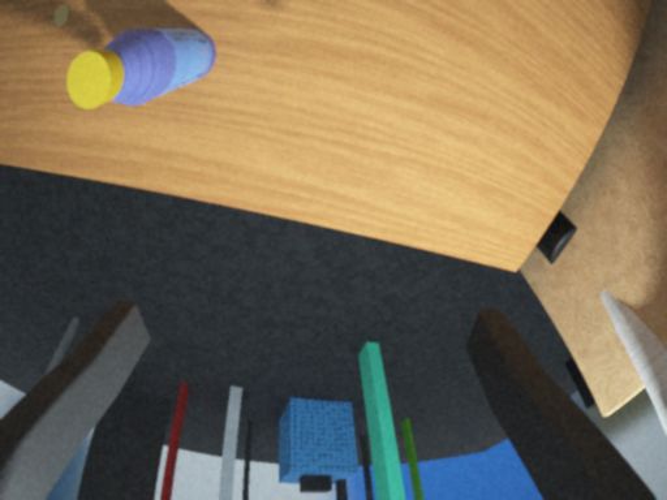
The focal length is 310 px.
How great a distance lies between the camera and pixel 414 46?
0.229m

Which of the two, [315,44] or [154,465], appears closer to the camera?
[315,44]

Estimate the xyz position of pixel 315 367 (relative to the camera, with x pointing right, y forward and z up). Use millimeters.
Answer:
(-111, 1860, -745)

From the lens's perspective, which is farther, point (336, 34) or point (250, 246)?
point (250, 246)

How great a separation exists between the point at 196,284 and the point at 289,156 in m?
1.262

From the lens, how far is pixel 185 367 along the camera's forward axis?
183.5 cm

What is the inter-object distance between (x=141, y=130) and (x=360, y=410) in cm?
259.9

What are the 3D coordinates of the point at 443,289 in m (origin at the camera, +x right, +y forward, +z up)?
(0.555, 1.487, -0.200)

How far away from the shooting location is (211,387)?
2.008 m

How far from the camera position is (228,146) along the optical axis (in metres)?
0.279

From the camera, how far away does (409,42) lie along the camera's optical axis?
227 mm

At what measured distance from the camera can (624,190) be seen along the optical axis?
10.56 inches

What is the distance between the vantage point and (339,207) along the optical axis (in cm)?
33.1

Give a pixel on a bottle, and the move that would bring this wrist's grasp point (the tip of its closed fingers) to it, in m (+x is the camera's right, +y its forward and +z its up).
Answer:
[140,67], offset (-0.094, 0.033, 0.124)

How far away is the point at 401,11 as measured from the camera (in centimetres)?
20.9

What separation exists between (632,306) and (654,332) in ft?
0.150

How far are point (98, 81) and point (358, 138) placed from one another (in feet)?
0.752

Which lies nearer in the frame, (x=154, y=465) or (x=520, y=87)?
(x=520, y=87)
